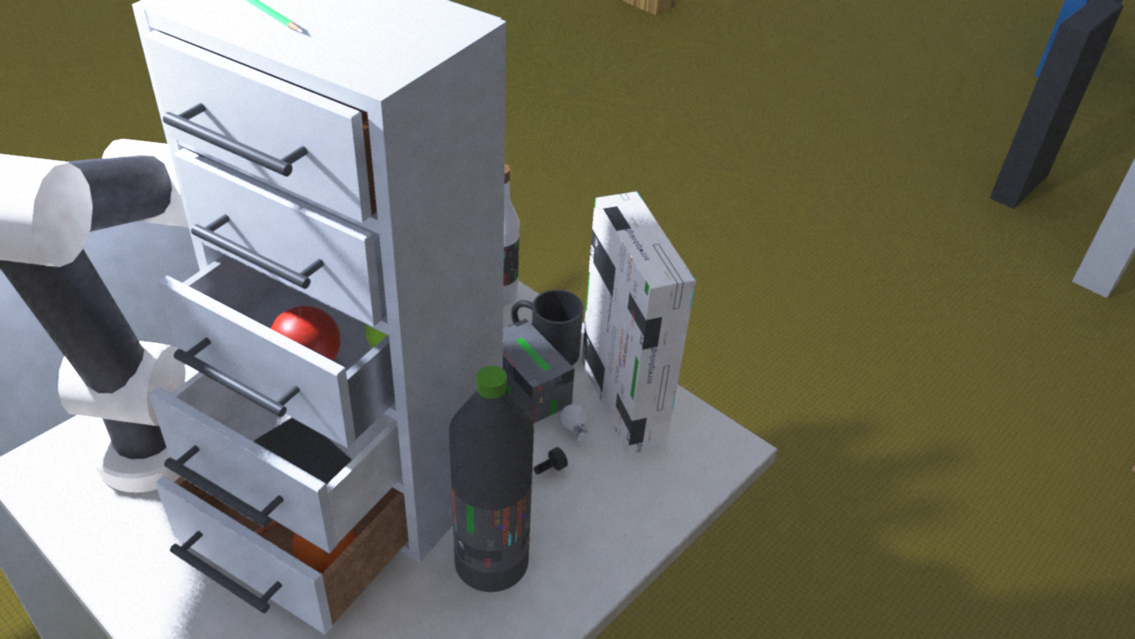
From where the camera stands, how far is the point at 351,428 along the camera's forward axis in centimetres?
96.1

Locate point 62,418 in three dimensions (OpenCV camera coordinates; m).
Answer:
(-0.796, 0.157, 1.567)

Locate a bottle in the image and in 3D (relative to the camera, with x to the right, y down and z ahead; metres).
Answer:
[491, 485], at (-0.078, 0.170, 1.020)

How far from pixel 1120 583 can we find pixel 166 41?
2120 millimetres

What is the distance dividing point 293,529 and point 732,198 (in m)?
2.29

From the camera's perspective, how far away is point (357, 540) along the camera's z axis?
107.8 cm

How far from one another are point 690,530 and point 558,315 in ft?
1.25

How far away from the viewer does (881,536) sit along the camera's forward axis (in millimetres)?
2164

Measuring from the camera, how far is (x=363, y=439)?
3.717 feet

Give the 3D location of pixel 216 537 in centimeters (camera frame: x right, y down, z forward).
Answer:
(-38.6, 23.9, 109.3)

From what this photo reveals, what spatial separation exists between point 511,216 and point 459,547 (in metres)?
0.51

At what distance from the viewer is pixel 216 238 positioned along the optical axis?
0.92 metres

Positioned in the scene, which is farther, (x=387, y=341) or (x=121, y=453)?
(x=121, y=453)

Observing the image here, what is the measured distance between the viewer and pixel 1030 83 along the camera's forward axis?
3.75 meters

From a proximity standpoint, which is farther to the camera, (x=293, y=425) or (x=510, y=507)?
(x=293, y=425)

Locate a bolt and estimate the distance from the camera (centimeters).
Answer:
(553, 461), 127.7 centimeters

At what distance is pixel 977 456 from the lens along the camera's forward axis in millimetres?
2351

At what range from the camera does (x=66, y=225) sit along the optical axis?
0.93 m

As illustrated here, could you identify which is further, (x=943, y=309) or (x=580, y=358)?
(x=943, y=309)
